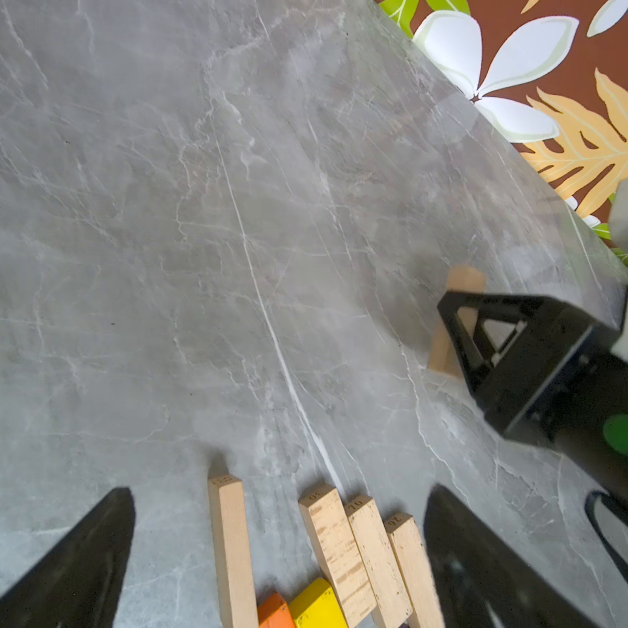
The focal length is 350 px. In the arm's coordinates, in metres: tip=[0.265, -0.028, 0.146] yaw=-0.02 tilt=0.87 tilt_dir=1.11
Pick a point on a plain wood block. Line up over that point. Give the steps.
Plain wood block: pixel (232, 548)
Going straight down, the gripper lands at: (176, 461)
Gap right in the picture ≈ 0.030 m
Gap up in the picture ≈ -0.041 m
Picture right, in the arm's axes = (cos(yaw), sin(yaw)) = (cos(-0.02), sin(-0.02)) = (1.000, -0.020)
Picture up, in the arm's axes = (-sin(yaw), cos(yaw)) = (0.020, 1.000)
Move = gap right * picture right + gap up * picture up = 0.030 * (1.000, -0.020) + (-0.041) * (0.020, 1.000) = (0.029, -0.042) m
Goal = tip + move = (0.265, -0.028) + (0.029, -0.042) = (0.294, -0.070) m
Length of the move = sqrt(0.029^2 + (-0.042)^2) = 0.051 m
Lined up already (within 0.02 m)? 0.051 >= 0.02, so no
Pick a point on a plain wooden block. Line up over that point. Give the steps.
Plain wooden block: pixel (323, 513)
Going straight down, the gripper lands at: (176, 461)
Gap right in the picture ≈ 0.094 m
Gap up in the picture ≈ -0.032 m
Picture right, in the arm's axes = (cos(yaw), sin(yaw)) = (cos(-0.02), sin(-0.02)) = (1.000, -0.020)
Picture up, in the arm's axes = (-sin(yaw), cos(yaw)) = (0.020, 1.000)
Move = gap right * picture right + gap up * picture up = 0.094 * (1.000, -0.020) + (-0.032) * (0.020, 1.000) = (0.093, -0.034) m
Goal = tip + move = (0.265, -0.028) + (0.093, -0.034) = (0.358, -0.062) m
Length of the move = sqrt(0.093^2 + (-0.034)^2) = 0.099 m
Lined up already (within 0.02 m)? 0.099 >= 0.02, so no
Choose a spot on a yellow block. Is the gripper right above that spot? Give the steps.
Yellow block: pixel (323, 607)
Going straight down, the gripper lands at: (176, 461)
Gap right in the picture ≈ 0.093 m
Gap up in the picture ≈ -0.081 m
Picture right, in the arm's axes = (cos(yaw), sin(yaw)) = (cos(-0.02), sin(-0.02)) = (1.000, -0.020)
Picture up, in the arm's axes = (-sin(yaw), cos(yaw)) = (0.020, 1.000)
Move = gap right * picture right + gap up * picture up = 0.093 * (1.000, -0.020) + (-0.081) * (0.020, 1.000) = (0.091, -0.083) m
Goal = tip + move = (0.265, -0.028) + (0.091, -0.083) = (0.356, -0.111) m
Length of the move = sqrt(0.091^2 + (-0.083)^2) = 0.123 m
Lined up (within 0.02 m)? 0.123 >= 0.02, so no
